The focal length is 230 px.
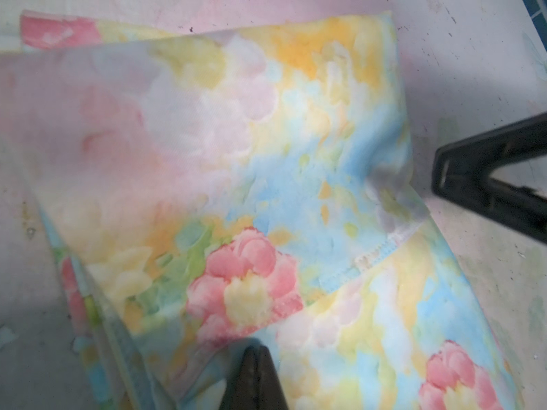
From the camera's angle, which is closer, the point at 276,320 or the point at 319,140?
the point at 276,320

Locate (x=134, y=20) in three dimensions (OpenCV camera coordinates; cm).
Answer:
(-6.8, -8.3, 11.2)

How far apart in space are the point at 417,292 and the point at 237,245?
10.2 centimetres

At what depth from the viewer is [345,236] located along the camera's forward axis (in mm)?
117

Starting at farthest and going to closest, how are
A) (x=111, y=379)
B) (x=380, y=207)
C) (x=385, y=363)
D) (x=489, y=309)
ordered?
(x=489, y=309)
(x=380, y=207)
(x=385, y=363)
(x=111, y=379)

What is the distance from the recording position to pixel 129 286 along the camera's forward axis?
7.9 centimetres

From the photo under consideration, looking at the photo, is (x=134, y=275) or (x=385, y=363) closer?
(x=134, y=275)

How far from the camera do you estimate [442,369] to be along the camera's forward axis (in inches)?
4.78

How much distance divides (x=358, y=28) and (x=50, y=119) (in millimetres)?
155

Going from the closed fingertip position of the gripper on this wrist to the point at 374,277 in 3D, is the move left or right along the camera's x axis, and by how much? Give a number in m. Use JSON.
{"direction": "right", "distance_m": 0.059}

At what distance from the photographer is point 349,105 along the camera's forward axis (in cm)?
12.8

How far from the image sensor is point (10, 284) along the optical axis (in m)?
0.07

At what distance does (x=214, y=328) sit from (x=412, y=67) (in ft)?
0.87

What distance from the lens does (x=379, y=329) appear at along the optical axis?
0.11 metres

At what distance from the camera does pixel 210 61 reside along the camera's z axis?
0.326 ft

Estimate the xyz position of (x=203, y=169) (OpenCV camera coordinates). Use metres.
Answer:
(-0.029, -0.013, 0.094)

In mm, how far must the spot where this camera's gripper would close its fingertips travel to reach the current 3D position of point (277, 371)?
13

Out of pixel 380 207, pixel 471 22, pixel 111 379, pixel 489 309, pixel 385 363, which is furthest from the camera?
pixel 471 22

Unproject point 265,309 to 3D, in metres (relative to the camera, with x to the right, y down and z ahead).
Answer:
(-0.004, 0.042, 0.095)

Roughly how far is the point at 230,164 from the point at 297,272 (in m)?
0.05

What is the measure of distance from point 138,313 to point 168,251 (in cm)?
2.3

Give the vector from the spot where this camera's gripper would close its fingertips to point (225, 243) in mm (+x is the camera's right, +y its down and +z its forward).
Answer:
(-13, -42, 5)

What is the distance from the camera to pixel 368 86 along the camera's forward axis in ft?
0.45

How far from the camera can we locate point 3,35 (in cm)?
8.8

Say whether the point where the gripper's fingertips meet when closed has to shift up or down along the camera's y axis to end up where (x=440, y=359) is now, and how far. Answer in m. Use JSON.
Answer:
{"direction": "down", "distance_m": 0.019}

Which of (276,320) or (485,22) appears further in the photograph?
(485,22)

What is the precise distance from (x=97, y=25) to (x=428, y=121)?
0.24m
